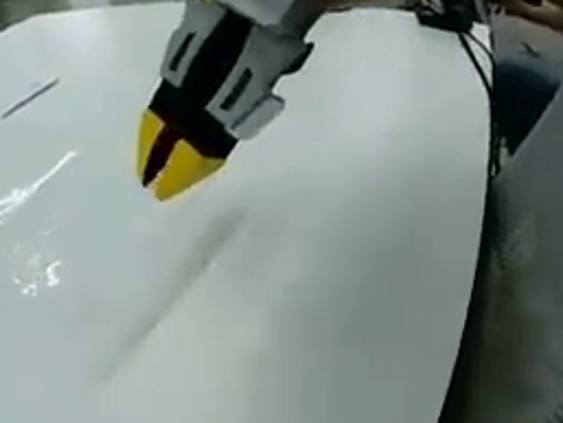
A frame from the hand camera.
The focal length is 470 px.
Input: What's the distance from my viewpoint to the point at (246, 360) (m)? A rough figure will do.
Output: 0.24 m
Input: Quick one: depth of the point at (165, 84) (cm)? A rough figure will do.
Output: 27 cm
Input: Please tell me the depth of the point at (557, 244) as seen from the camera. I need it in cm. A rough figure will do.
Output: 24 cm
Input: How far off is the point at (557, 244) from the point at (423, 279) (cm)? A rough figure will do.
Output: 9 cm
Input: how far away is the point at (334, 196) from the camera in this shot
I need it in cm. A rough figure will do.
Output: 36 cm
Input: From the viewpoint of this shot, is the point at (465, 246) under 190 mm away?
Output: No
